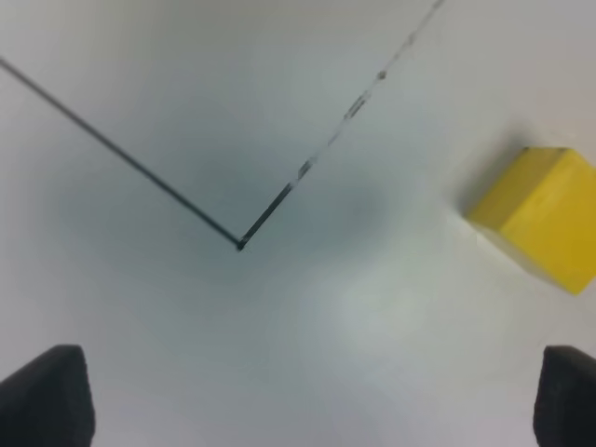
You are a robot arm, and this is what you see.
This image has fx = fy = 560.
Query: So how far away from us is the yellow block seen at <540, 214> in this picture (cm)?
Result: 23.1 cm
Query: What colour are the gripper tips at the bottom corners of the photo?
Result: The gripper tips are black.
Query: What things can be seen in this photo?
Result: A yellow block, a pale surface with dark lines, and two black gripper tips.
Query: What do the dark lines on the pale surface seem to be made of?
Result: Worn marker, paint or thin tape; it's hard to tell.
